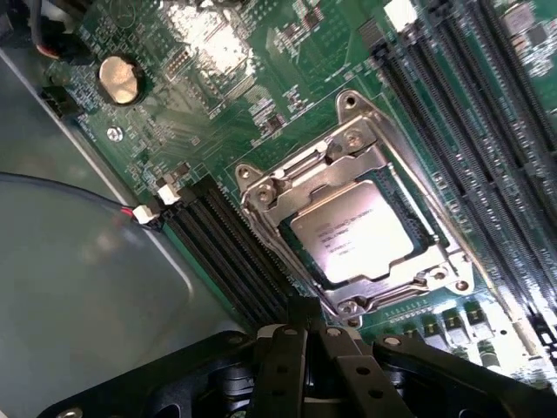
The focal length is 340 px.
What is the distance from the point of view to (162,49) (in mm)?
147

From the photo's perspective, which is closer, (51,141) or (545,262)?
(545,262)

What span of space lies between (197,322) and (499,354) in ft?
0.499

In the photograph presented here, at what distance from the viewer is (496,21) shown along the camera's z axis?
10.9cm

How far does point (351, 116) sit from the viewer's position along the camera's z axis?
0.136 meters

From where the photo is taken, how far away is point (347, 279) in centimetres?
16.1

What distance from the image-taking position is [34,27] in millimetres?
127

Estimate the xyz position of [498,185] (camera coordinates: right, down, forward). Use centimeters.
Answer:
(8.4, -1.1, 12.9)

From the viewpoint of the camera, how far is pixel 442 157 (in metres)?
0.131

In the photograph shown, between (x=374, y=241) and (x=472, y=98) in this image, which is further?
(x=374, y=241)

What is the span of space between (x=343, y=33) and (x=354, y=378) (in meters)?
0.114

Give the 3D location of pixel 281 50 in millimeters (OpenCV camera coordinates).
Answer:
(1, -64, 134)

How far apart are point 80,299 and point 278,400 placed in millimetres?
107

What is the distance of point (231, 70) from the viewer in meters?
0.142

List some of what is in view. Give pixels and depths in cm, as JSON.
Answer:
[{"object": "cpu", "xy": [365, 238], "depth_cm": 14.8}]

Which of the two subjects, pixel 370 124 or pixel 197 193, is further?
pixel 197 193

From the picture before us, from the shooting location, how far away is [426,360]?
92 millimetres

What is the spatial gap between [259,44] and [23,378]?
147 mm
